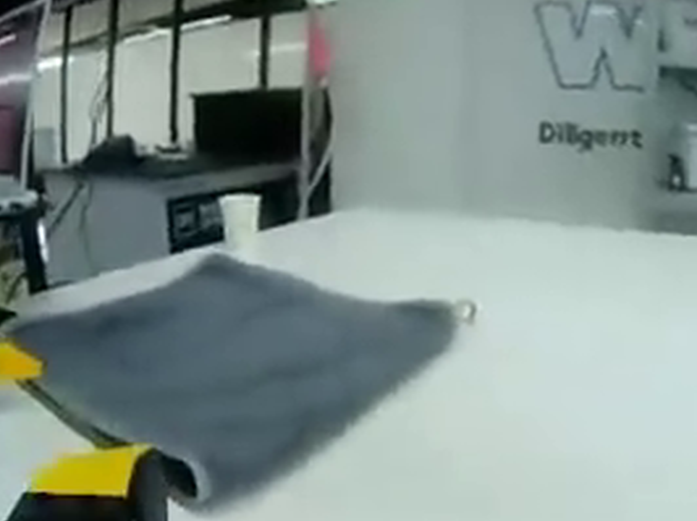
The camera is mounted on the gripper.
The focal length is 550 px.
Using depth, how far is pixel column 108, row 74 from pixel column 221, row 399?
~5.4 m.

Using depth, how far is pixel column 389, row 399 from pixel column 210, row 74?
~4.4 m.

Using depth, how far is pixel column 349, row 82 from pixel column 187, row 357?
~2.7 m.

